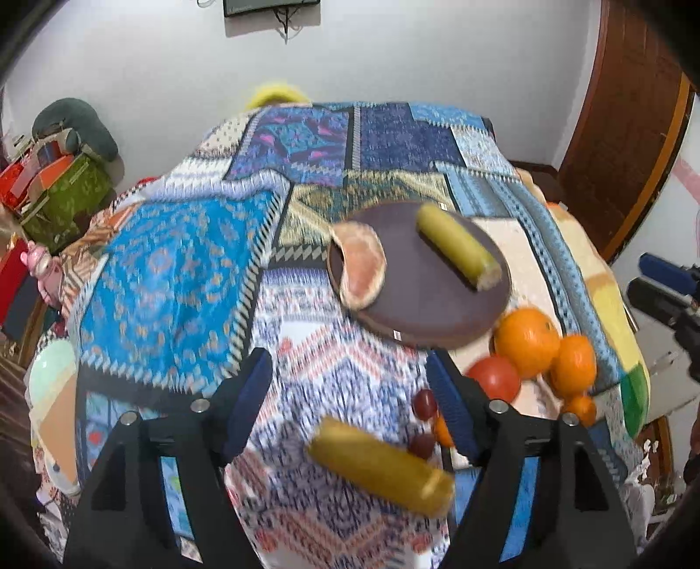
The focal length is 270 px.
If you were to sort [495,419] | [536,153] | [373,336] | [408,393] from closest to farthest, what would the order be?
[495,419] → [408,393] → [373,336] → [536,153]

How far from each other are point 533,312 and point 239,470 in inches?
10.21

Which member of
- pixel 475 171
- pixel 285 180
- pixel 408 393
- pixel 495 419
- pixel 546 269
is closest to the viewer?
pixel 495 419

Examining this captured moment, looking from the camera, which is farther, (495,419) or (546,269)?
(546,269)

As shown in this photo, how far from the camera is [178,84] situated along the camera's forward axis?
30.57 inches

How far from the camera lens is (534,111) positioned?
3.966 feet

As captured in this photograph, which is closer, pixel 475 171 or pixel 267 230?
pixel 267 230

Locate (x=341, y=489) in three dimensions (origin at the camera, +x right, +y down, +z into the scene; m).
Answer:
(-0.006, 0.147, 0.149)

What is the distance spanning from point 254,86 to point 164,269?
1.138 metres

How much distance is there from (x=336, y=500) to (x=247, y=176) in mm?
400

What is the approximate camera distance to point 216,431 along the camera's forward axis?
0.062m

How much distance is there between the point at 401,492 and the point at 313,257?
228 mm

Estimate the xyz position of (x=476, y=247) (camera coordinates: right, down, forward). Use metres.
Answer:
(0.125, -0.034, 0.247)

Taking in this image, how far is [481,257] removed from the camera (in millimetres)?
240

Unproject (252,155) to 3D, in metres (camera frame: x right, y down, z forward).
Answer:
(-0.158, -0.202, 0.377)

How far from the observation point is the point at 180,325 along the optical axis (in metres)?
0.214

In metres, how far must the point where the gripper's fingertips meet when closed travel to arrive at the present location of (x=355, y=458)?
0.076

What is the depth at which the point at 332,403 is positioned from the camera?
19.3 centimetres

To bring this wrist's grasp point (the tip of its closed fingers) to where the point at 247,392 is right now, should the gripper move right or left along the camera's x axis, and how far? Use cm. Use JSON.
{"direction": "left", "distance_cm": 3.6}

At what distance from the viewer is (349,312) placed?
24.3 cm

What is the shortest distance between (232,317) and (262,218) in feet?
0.405

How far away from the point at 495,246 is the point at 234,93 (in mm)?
1252

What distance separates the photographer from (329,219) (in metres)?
0.320

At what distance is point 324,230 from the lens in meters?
0.305

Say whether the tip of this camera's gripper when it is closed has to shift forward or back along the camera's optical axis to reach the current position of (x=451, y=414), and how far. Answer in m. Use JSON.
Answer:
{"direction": "back", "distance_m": 0.053}

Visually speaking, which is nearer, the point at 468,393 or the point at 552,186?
the point at 468,393

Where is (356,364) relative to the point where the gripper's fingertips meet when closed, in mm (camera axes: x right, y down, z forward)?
(5, 32, 81)
